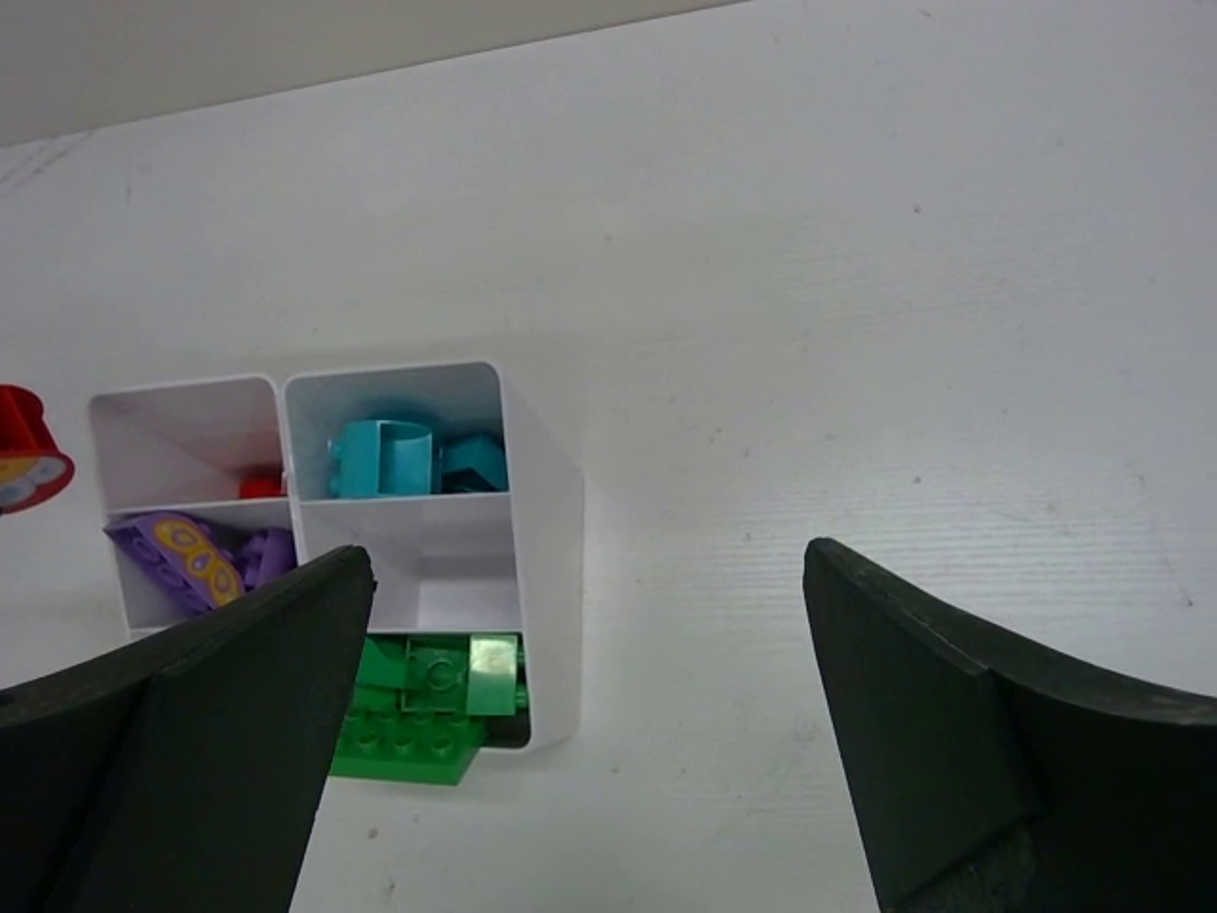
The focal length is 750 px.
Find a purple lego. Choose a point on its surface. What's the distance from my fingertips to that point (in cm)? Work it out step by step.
Where the fingertips would meet: pixel (585, 559), depth ≈ 14.9 cm
Purple lego: pixel (172, 546), depth ≈ 32.1 cm
Forward = object depth - fingertip depth = 32.1 - 14.9 = 17.2 cm
Right of the fingertips ≈ -18.4 cm
Down from the fingertips ≈ 1.7 cm
Total distance = √(forward² + right² + down²) = √(17.2² + (-18.4)² + 1.7²) = 25.2 cm
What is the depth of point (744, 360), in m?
0.405
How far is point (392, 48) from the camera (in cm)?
50.7
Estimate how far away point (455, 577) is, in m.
0.400
